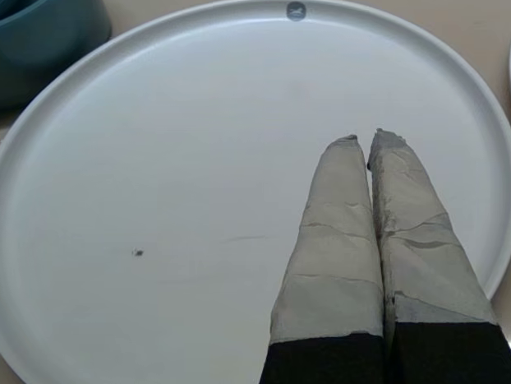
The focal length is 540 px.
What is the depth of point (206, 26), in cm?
31.9
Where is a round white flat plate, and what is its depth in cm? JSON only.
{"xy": [145, 150], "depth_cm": 26.7}
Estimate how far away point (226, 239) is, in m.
0.230
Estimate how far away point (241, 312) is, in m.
0.209
